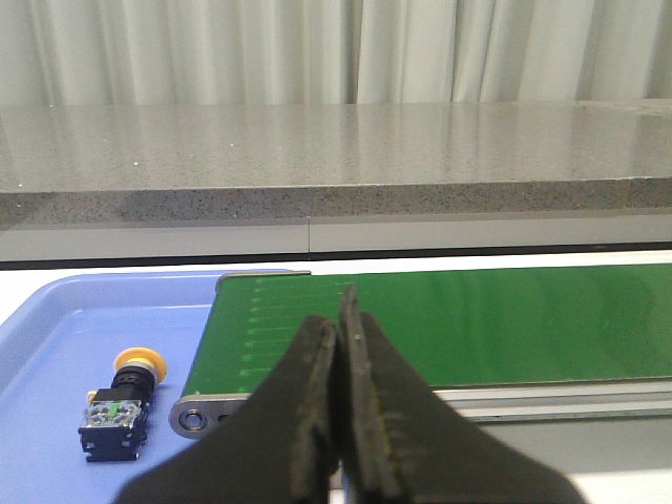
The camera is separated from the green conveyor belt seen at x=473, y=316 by 0.368m.
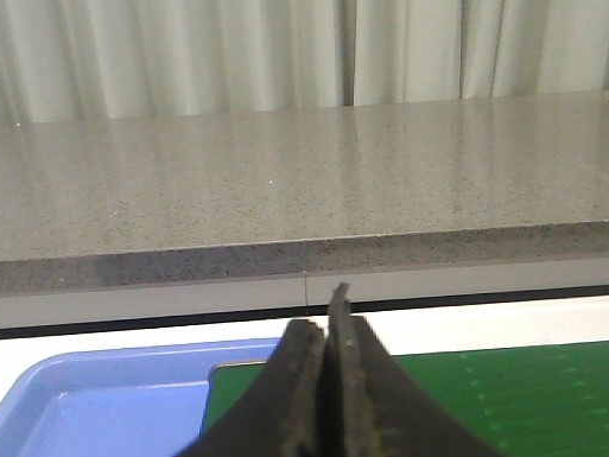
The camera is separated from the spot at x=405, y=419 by 0.073m.
